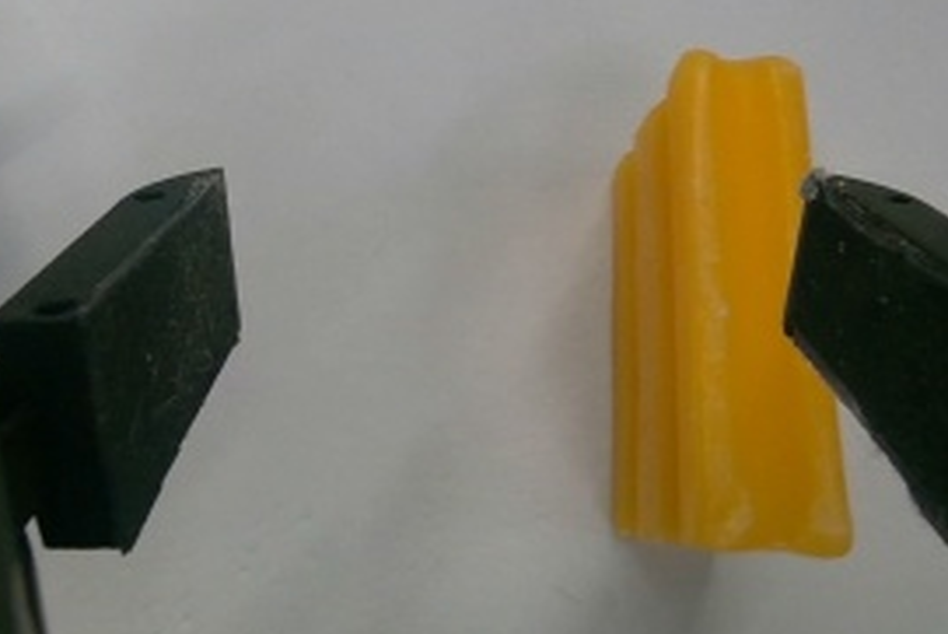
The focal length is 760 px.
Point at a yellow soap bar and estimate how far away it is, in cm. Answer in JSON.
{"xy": [729, 481], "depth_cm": 14.3}
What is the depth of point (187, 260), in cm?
9.1
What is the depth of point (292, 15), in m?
0.252
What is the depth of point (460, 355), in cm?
21.5
